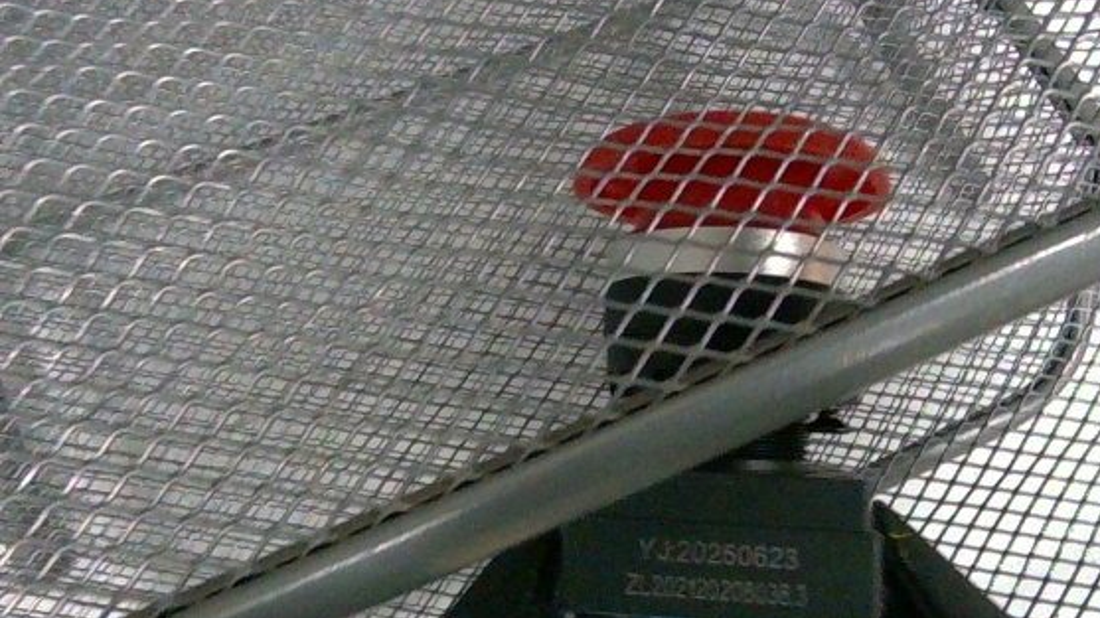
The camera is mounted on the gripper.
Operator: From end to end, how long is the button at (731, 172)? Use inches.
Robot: 1.3 inches
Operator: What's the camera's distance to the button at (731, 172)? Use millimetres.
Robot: 87 millimetres
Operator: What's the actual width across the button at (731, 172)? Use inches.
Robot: 0.5 inches
